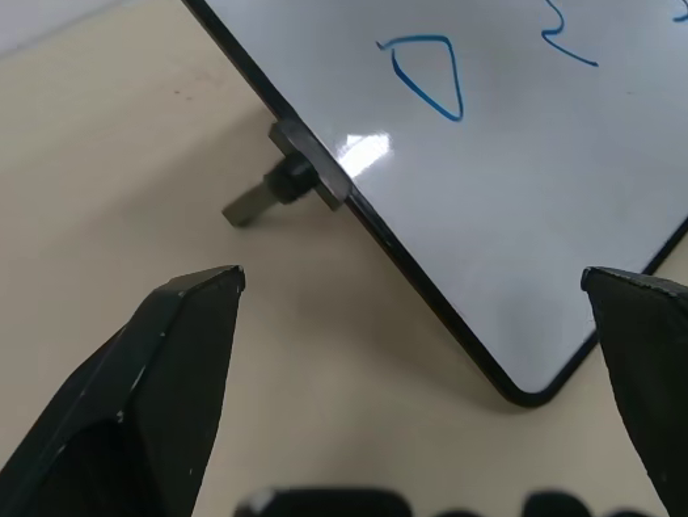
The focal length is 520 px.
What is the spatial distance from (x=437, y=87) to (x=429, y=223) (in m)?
0.050

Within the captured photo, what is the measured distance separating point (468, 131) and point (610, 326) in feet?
0.337

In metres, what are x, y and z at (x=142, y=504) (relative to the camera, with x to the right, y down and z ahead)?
(-0.025, 0.031, 0.066)

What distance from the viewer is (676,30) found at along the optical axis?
0.221 m

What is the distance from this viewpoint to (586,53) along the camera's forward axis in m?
0.201

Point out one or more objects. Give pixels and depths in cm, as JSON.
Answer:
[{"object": "drawings", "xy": [433, 74], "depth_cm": 17.8}]

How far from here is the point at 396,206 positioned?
165mm

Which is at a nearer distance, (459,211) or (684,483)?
(684,483)

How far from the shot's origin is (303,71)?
0.539ft

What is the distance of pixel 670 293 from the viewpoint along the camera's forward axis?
75 millimetres

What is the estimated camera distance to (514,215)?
0.176 meters

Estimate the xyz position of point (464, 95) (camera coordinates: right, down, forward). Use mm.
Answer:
(43, -58, 180)

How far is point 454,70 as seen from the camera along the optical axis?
0.181 m

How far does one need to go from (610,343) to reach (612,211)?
115 millimetres

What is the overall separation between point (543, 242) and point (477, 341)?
0.144 feet

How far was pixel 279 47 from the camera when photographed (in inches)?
6.42

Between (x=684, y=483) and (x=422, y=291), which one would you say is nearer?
(x=684, y=483)
